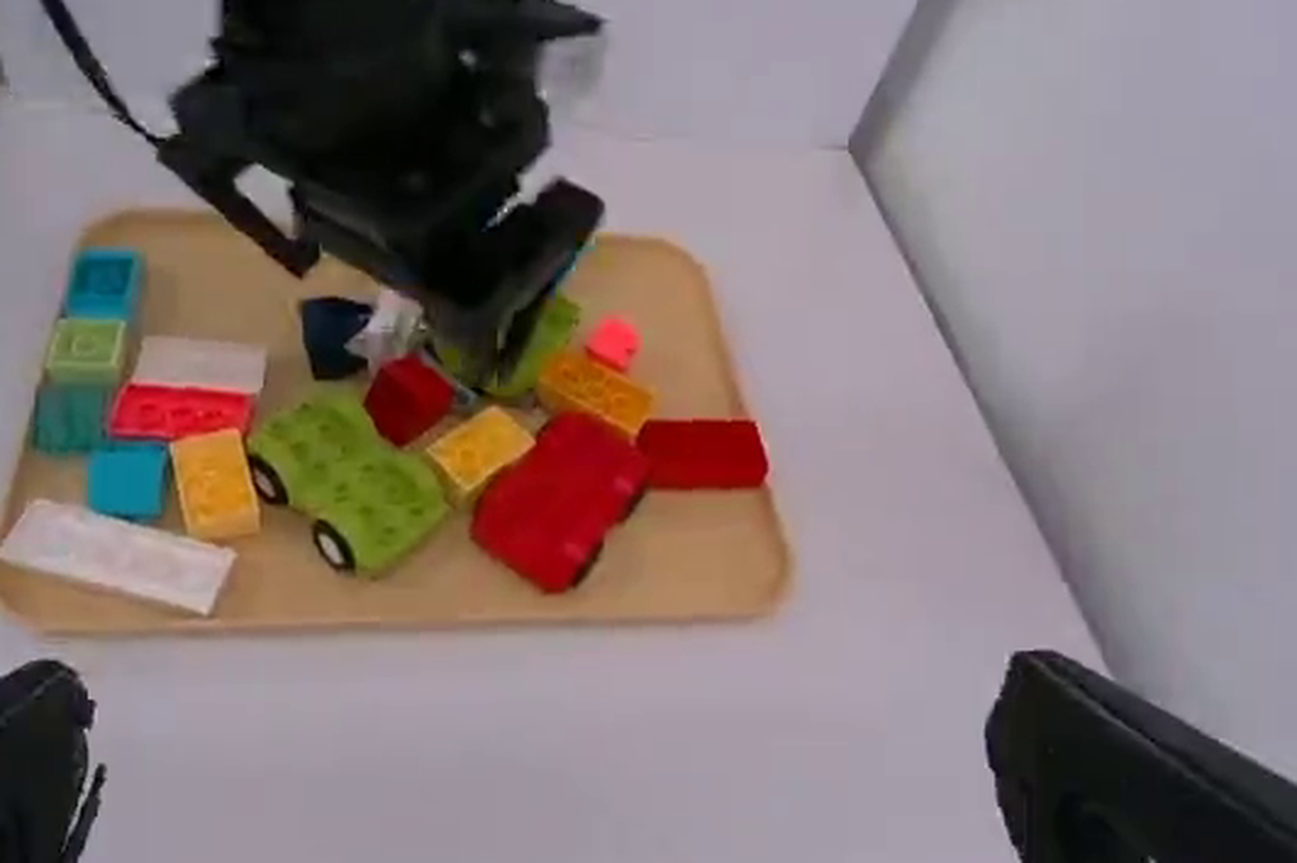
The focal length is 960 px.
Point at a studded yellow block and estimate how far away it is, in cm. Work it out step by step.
Position in the image: (220, 505)
Endpoints: (178, 494), (249, 479)
Size in the image = √((249 − 178)² + (494 − 479)²) = 73 px
True size ≈ 3.2 cm
Distance from the camera = focal length × true size / size in the image = 960 × 3.2 / 73 = 42.1 cm
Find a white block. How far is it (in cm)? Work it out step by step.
Position in the image: (62, 542)
Endpoints: (14, 526), (223, 584)
Size in the image = √((223 − 14)² + (584 − 526)²) = 217 px
True size ≈ 9.8 cm
Distance from the camera = focal length × true size / size in the image = 960 × 9.8 / 217 = 43.4 cm
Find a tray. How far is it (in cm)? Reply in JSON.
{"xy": [700, 554], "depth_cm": 49.3}
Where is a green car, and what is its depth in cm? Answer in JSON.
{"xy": [323, 464], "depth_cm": 46.2}
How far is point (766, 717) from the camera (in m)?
0.44
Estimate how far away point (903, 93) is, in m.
0.74
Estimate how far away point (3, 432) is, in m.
0.47
